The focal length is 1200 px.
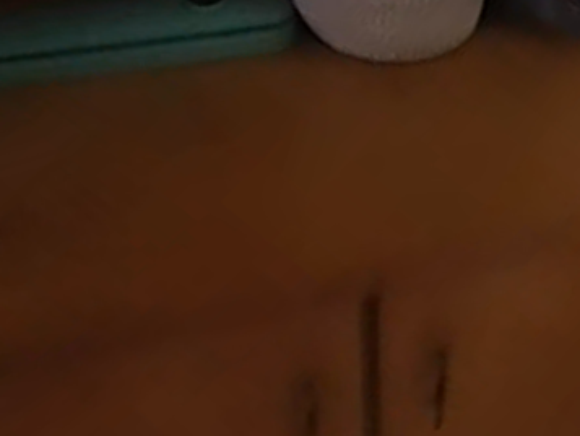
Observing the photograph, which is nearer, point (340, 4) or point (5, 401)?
point (5, 401)

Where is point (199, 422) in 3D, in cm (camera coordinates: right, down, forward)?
(-7.3, 16.6, 100.4)

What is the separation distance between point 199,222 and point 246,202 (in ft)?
0.124

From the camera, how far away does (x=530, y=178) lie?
3.210 feet

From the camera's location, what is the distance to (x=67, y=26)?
1.125 metres

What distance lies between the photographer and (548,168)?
99.1cm

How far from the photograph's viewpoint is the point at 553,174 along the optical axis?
3.241 ft

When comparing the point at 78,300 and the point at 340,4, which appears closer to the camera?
the point at 78,300

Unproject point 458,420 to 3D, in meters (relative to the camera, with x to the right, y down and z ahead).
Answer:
(0.151, 0.181, 1.076)

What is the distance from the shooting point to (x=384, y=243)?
938 mm

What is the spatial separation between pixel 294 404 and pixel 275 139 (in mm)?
246

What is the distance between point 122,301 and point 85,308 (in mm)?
28

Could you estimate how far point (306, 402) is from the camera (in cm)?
102.2

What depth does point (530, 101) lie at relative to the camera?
3.364 feet

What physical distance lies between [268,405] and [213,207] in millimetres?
205

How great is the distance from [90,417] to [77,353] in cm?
6.6

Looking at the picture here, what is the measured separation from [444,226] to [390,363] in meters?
0.142

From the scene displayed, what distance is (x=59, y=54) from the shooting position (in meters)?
1.133

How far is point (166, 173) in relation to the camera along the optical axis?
36.15 inches

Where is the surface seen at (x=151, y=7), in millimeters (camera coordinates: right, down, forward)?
(-126, -194, 1120)
